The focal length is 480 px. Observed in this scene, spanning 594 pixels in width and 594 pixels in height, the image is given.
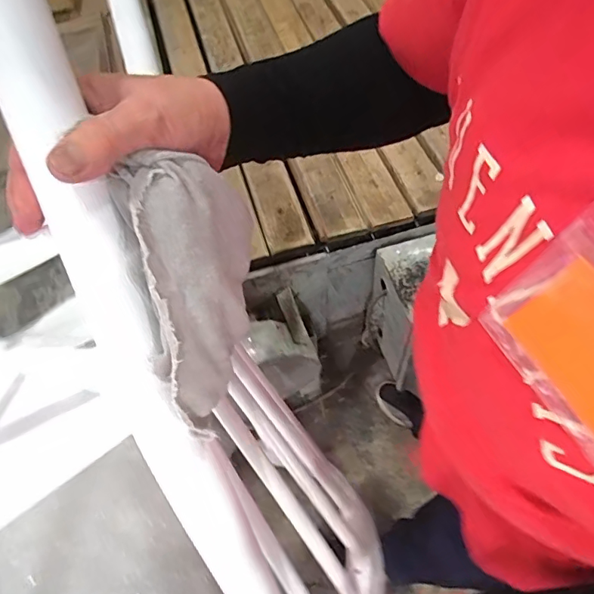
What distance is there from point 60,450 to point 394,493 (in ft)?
3.512

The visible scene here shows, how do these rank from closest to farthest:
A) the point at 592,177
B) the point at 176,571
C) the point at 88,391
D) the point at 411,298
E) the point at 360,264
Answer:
1. the point at 592,177
2. the point at 88,391
3. the point at 176,571
4. the point at 411,298
5. the point at 360,264

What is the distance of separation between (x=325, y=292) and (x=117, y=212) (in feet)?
2.665

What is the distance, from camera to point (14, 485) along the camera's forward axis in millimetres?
327

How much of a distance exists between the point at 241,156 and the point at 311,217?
637 millimetres

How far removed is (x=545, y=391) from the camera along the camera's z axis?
0.215 meters

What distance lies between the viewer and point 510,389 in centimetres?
24.1

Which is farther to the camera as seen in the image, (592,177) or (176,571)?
(176,571)

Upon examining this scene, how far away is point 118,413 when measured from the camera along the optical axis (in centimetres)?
33.1

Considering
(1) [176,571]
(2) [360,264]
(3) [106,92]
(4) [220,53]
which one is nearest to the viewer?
(3) [106,92]

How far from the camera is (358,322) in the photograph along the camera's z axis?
1.249m

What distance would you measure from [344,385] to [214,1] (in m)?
1.189

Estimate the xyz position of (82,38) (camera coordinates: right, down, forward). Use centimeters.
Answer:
(-103.6, -125.1, 232.1)

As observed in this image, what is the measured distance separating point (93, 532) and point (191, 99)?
1.778 ft

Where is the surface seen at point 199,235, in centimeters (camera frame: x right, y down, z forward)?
(-5.4, -3.4, 26.7)

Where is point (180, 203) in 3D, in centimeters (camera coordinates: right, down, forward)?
(-6.2, -5.0, 25.8)

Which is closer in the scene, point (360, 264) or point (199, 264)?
point (199, 264)

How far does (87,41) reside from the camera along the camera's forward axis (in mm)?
2326

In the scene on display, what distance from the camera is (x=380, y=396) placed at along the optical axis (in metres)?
1.365

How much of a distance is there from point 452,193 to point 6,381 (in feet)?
1.427

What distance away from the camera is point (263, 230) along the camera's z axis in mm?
972

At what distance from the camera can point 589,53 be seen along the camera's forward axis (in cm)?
17.4

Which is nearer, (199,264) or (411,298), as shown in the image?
(199,264)
